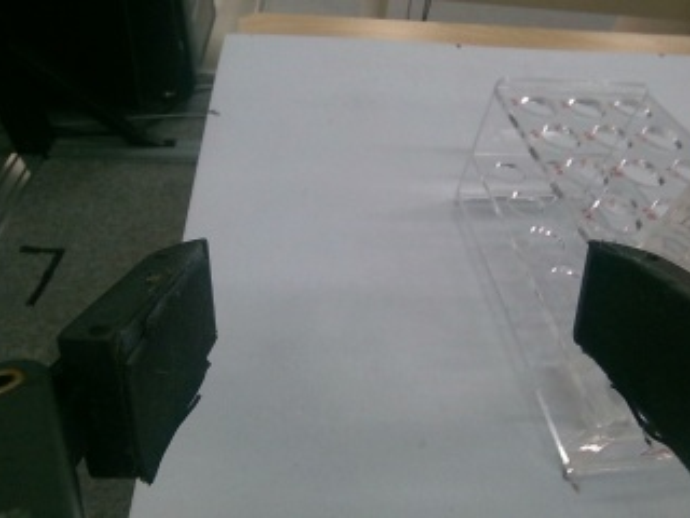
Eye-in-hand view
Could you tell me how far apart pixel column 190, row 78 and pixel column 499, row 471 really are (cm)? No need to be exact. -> 154 centimeters
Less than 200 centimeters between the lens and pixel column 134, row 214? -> yes
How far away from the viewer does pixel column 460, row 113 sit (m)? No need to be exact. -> 0.34 meters
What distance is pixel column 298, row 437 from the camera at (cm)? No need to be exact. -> 17 centimeters
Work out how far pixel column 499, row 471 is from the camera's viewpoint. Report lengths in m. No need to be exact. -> 0.17 meters
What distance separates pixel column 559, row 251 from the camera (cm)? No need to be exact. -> 25 centimeters
